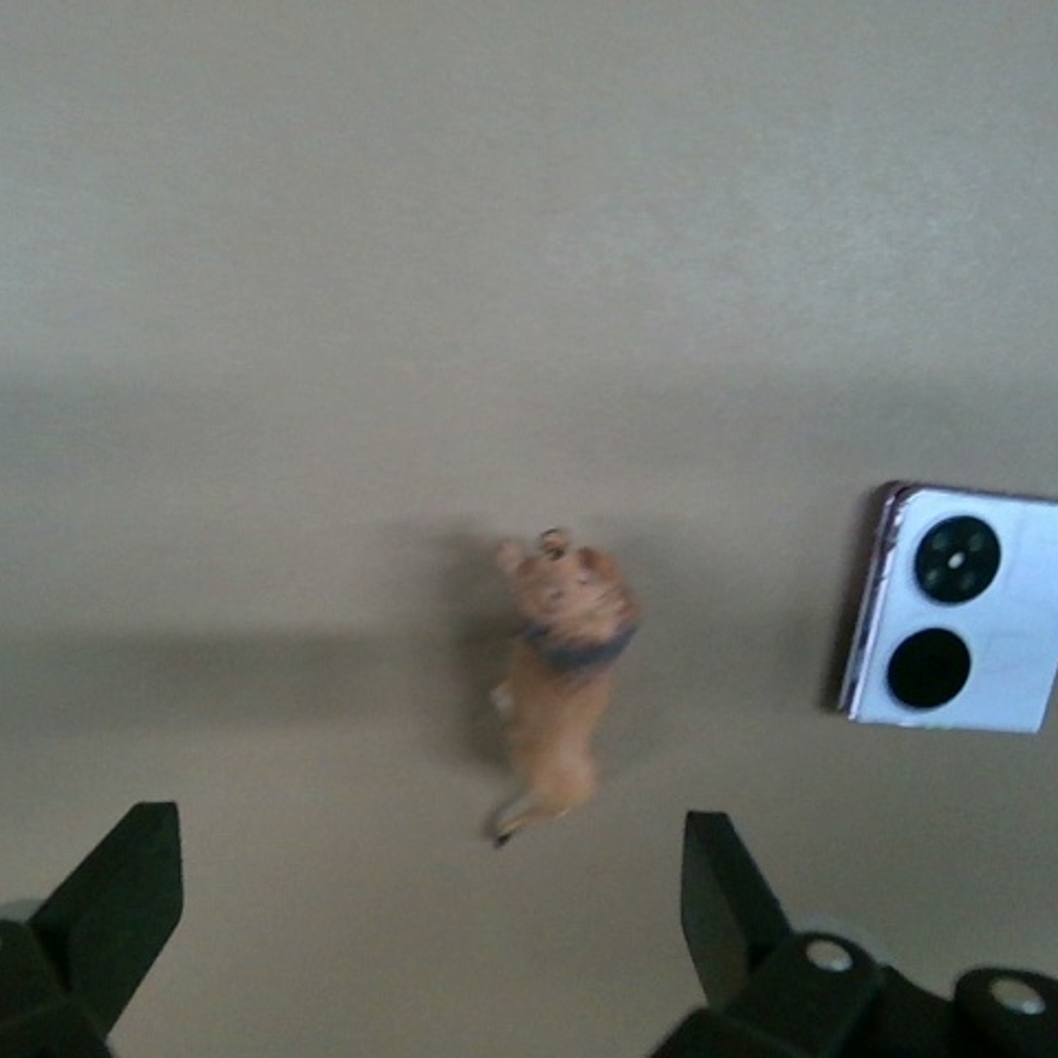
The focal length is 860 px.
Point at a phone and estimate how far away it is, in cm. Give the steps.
Pixel: (970, 640)
Edge pixels: (940, 728), (996, 494)
Size in pixels = sqrt((996 - 940)^2 + (728 - 494)^2) = 241 px
True size: about 8.5 cm
Distance from the camera = focal length * true size / size in pixels = 860 * 8.5 / 241 = 30.3 cm
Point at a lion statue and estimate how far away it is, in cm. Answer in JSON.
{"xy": [556, 684], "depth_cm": 24.1}
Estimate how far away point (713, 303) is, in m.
0.276
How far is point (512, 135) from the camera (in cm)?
25.7
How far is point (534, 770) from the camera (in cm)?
25.7
